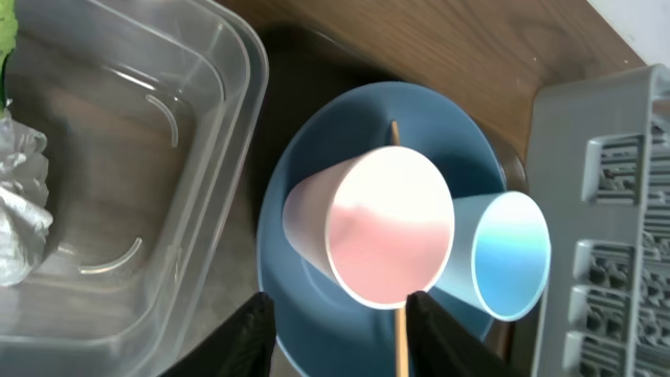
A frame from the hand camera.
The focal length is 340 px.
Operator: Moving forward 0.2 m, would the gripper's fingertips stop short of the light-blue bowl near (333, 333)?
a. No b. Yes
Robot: a
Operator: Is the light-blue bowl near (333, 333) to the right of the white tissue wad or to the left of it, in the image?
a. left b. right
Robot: b
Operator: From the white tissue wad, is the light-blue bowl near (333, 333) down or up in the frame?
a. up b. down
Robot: b
